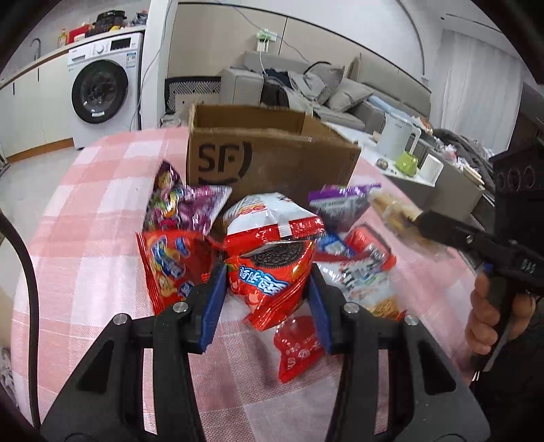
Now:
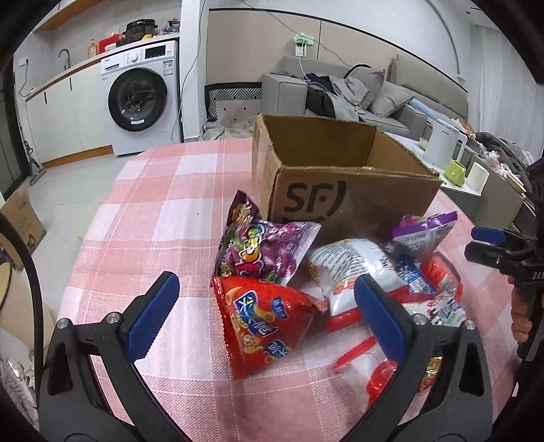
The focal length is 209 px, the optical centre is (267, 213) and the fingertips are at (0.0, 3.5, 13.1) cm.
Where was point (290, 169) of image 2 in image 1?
[199, 132]
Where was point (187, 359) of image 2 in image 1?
[115, 308]
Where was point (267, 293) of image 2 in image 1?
[175, 235]
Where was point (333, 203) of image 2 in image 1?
[242, 163]
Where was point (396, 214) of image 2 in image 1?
[313, 180]
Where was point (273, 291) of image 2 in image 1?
[180, 234]
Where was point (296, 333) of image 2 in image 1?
[201, 272]
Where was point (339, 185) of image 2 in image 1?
[244, 146]
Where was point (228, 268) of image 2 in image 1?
[152, 226]
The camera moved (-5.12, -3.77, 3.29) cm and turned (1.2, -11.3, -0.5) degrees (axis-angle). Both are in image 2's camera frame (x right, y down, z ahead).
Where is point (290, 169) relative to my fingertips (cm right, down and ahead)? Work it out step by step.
Same point in image 1: (199, 132)
Lens distortion: too large to triangulate
Depth by eye: about 18.7 cm
Right of the camera = (x - centre x) * depth / focal length = (290 - 267) * 18.7 / 209 = 2.1 cm
Down from the camera = (y - centre y) * depth / focal length = (169 - 213) * 18.7 / 209 = -3.9 cm
From the fingertips = (right, down, depth) - fingertips = (2.1, -3.9, 18.7) - (0.0, 3.5, 13.1) = (2.1, -7.4, 5.6) cm
Would the fingertips close on that exact spot? no
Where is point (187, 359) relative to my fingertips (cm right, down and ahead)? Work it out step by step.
Same point in image 1: (115, 308)
Lens distortion: too large to triangulate
Depth by eye: about 15.8 cm
Right of the camera: about -8.0 cm
Down from the camera: about 14.5 cm
From the fingertips = (right, down, depth) - fingertips = (-8.0, 14.5, 15.8) - (0.0, 3.5, 13.1) = (-8.0, 11.0, 2.7) cm
Would the fingertips close on that exact spot? no
